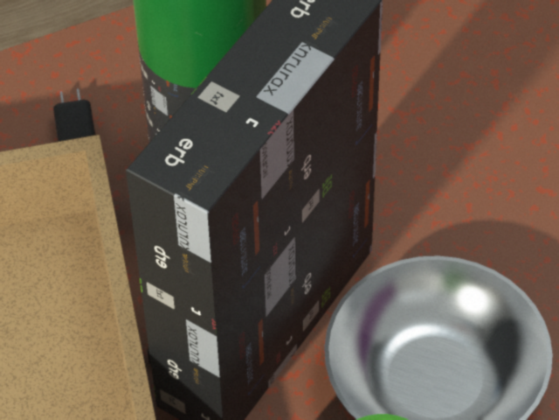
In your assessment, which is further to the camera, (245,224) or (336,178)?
(336,178)

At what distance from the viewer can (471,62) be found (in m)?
1.538

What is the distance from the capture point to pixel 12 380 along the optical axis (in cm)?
137.9

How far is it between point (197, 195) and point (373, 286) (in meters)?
0.282

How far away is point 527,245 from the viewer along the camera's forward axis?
1.441 metres

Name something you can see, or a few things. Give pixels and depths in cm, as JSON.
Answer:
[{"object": "bowl", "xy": [438, 344], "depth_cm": 138.9}]

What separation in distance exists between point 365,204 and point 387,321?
0.085 metres

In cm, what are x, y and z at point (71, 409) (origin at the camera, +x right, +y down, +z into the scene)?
(-14.2, 13.6, 136.4)

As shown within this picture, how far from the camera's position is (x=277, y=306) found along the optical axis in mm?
1310

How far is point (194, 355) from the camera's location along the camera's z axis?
1.272m

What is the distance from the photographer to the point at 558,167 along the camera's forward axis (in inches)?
58.27

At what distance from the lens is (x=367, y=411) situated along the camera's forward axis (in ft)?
4.408

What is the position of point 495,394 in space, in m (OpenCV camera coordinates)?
(0.148, 0.125, 1.364)

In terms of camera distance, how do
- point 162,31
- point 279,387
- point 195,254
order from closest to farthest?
point 195,254, point 162,31, point 279,387

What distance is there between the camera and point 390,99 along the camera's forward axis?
4.983 ft

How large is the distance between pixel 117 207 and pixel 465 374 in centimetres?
28.6

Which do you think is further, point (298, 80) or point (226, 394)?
point (226, 394)

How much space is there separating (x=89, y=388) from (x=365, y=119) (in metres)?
0.273
